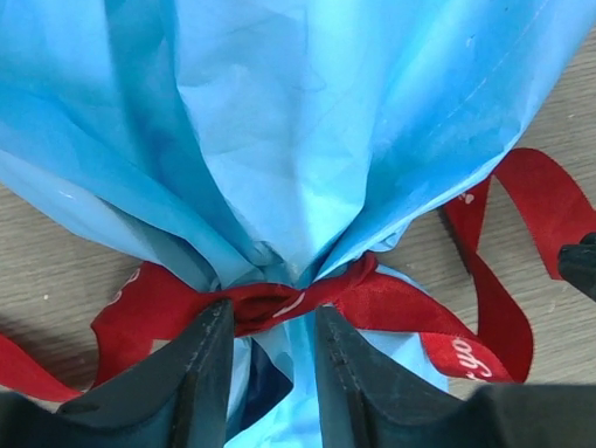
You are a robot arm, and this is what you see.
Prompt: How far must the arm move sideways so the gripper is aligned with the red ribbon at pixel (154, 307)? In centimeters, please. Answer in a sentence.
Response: To line the gripper up with the red ribbon at pixel (154, 307), it needs to move 3.6 cm to the left.

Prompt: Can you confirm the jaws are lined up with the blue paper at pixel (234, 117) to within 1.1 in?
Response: no

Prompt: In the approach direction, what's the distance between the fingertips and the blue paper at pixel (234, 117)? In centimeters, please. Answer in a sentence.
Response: The approach-axis offset between the TCP and the blue paper at pixel (234, 117) is 1.8 cm.

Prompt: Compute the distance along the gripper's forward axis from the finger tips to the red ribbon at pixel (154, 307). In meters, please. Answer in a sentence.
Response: The approach depth from the fingertips to the red ribbon at pixel (154, 307) is about 0.006 m.

